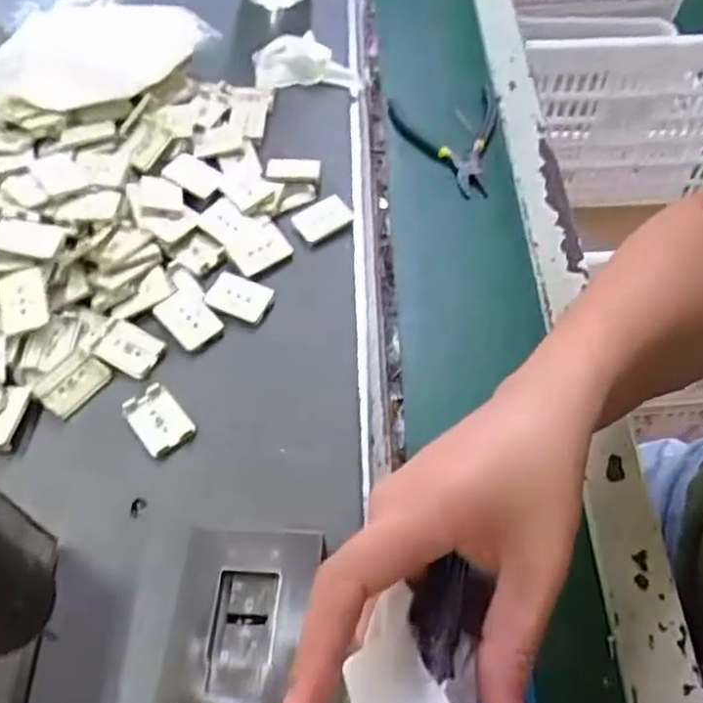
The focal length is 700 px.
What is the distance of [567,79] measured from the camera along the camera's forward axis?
2.973ft

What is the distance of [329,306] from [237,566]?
179mm

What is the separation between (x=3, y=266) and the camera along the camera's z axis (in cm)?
42.3

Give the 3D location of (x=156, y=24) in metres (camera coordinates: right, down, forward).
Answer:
(-0.150, -0.251, 0.536)

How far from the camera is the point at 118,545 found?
1.234 ft

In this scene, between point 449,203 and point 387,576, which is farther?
point 449,203

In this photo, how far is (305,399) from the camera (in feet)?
1.39

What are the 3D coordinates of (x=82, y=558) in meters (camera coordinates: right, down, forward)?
(-0.138, 0.106, 0.371)

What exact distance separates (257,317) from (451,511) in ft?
0.77

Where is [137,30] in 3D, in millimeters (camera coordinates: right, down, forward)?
(-165, -247, 538)

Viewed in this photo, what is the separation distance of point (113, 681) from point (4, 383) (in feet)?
0.57

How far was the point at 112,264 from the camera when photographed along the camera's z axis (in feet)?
1.43

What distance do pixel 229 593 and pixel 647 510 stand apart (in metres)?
0.24

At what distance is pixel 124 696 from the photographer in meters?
0.34

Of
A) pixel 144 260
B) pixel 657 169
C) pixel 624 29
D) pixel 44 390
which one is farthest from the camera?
pixel 624 29

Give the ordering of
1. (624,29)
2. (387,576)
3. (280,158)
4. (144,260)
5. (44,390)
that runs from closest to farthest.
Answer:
(387,576) → (44,390) → (144,260) → (280,158) → (624,29)

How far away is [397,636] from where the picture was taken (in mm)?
235

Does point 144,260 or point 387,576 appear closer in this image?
point 387,576

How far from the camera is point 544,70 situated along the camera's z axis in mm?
889

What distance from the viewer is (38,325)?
1.380 ft

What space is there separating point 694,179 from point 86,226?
94.9 centimetres

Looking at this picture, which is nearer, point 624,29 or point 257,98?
point 257,98

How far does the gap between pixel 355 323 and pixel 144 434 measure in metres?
0.15
